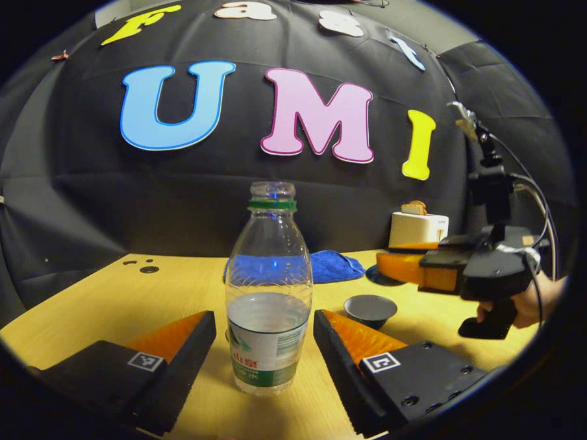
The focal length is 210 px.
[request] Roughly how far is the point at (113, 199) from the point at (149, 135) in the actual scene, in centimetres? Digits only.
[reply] 24.2
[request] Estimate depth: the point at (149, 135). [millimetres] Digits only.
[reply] 400
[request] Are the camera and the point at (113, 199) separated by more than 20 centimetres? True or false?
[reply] True.
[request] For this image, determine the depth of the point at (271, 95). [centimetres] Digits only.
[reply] 47.0
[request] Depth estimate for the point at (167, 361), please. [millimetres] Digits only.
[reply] 63
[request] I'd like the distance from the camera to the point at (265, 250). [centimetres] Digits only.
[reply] 11.8
